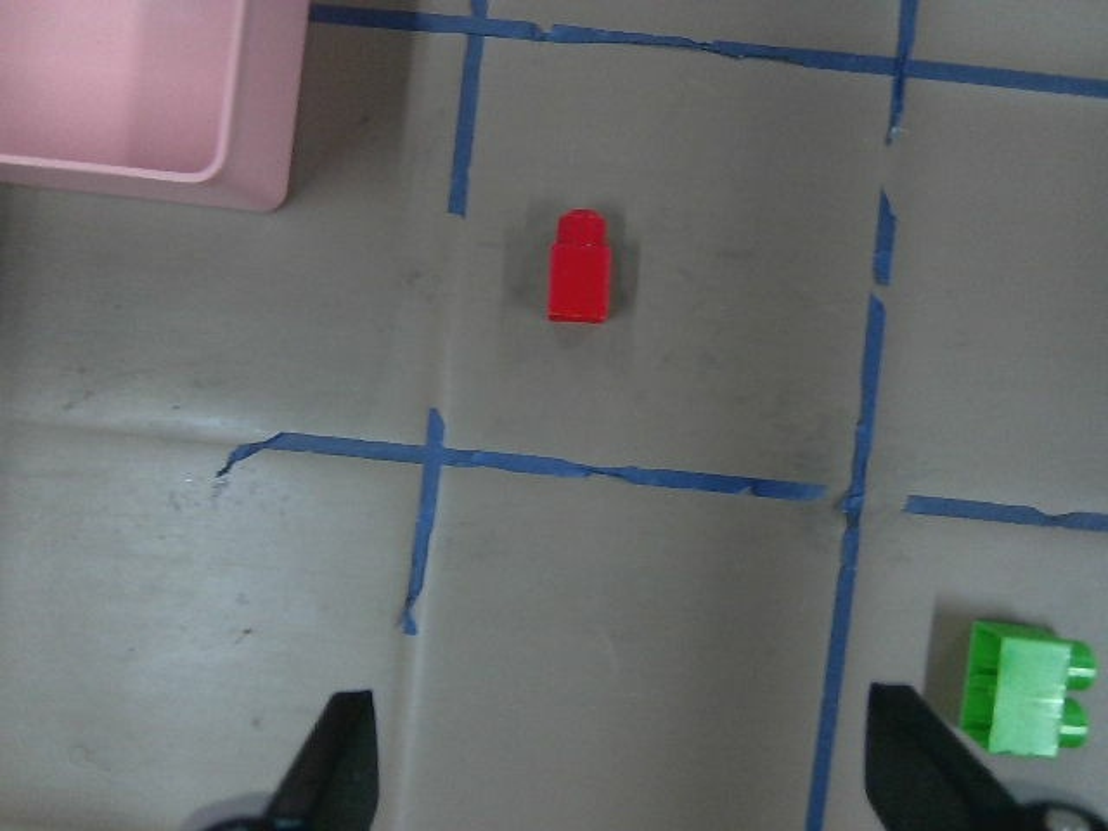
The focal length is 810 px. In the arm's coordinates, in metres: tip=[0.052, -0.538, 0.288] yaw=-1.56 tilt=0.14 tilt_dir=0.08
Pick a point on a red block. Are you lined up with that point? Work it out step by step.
Red block: pixel (579, 255)
Where the gripper would land: (587, 535)
Gap right in the image ≈ -0.001 m
Gap up in the image ≈ 0.149 m
Image right, in the arm's axes = (cos(yaw), sin(yaw)) = (cos(-1.56), sin(-1.56)) = (0.011, -1.000)
Image up, in the arm's axes = (-sin(yaw), cos(yaw)) = (1.000, 0.011)
Move = gap right · image right + gap up · image up = -0.001 · (0.011, -1.000) + 0.149 · (1.000, 0.011) = (0.149, 0.003) m
Goal = tip + move = (0.052, -0.538) + (0.149, 0.003) = (0.201, -0.535) m
Distance to move = √(0.149² + 0.003²) = 0.149 m
Lined up (within 0.02 m)? 0.149 ≥ 0.02, so no
